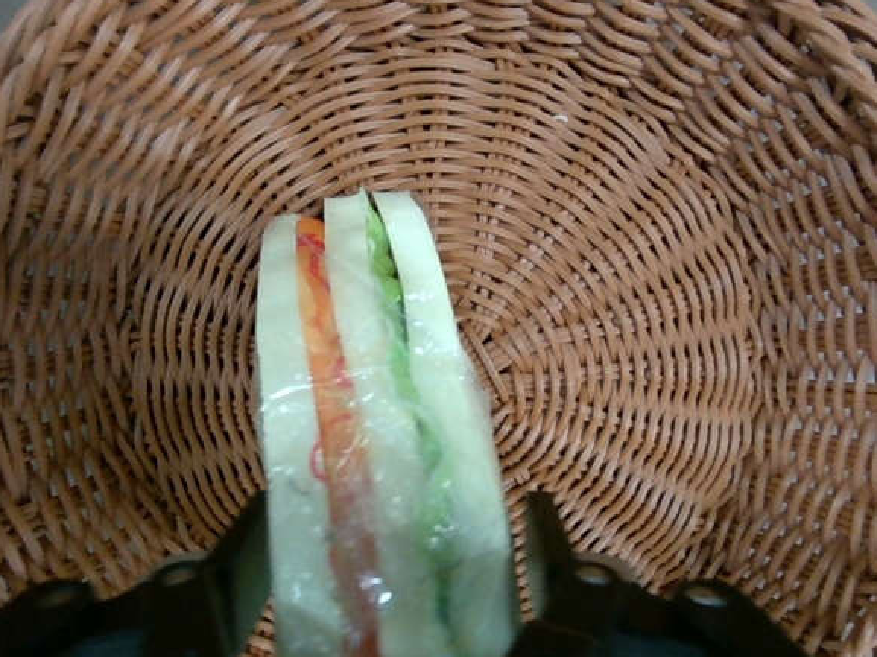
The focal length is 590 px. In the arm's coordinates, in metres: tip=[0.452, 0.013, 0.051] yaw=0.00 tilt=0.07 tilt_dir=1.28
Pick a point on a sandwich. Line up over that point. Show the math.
Sandwich: pixel (379, 458)
Spot straight below the gripper: (407, 516)
Gap right in the image ~ -0.003 m
Gap up in the image ~ 0.027 m
Image right, in the arm's axes = (cos(yaw), sin(yaw)) = (cos(0.00), sin(0.00)) = (1.000, 0.000)
Image up, in the arm's axes = (-sin(yaw), cos(yaw)) = (0.000, 1.000)
Move = gap right * image right + gap up * image up = -0.003 * (1.000, 0.000) + 0.027 * (0.000, 1.000) = (-0.003, 0.027) m
New position = tip + move = (0.452, 0.013) + (-0.003, 0.027) = (0.449, 0.040) m
Length of the move = sqrt((-0.003)**2 + 0.027**2) = 0.027 m
Lined up already (within 0.02 m)? 0.027 >= 0.02, so no
